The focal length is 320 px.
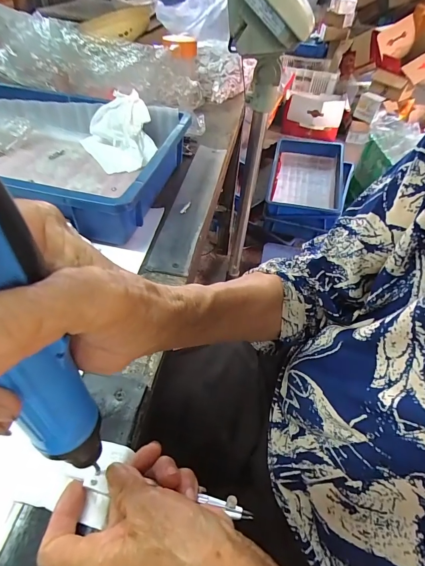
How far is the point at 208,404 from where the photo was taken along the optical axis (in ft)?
1.152

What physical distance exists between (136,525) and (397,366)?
0.171 m

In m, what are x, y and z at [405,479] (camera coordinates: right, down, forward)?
(0.107, 0.109, 0.178)

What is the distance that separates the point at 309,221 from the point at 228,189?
0.360 meters

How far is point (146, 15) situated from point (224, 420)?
973 millimetres

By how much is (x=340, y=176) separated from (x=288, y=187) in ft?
0.762

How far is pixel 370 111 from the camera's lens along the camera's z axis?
226.1cm

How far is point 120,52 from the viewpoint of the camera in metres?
0.707

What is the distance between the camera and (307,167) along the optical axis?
1.541 m

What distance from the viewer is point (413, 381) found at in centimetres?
18.1

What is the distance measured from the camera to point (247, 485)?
331mm

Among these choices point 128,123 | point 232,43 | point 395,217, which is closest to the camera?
point 395,217

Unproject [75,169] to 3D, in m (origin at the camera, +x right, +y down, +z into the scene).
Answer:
(-0.226, -0.187, 0.530)

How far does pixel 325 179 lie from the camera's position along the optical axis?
4.736 ft

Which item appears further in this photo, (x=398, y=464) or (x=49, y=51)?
(x=49, y=51)

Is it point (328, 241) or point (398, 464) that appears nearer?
point (398, 464)

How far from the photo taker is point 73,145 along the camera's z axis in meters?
0.595

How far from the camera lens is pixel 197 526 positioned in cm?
16.5

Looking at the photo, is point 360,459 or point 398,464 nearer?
point 398,464

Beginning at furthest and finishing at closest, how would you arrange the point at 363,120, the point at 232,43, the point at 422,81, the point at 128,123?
1. the point at 363,120
2. the point at 422,81
3. the point at 232,43
4. the point at 128,123

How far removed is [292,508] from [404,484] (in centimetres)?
12.6

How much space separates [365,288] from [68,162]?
20.34 inches

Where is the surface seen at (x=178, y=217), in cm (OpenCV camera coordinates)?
(-4.9, -9.3, 45.7)
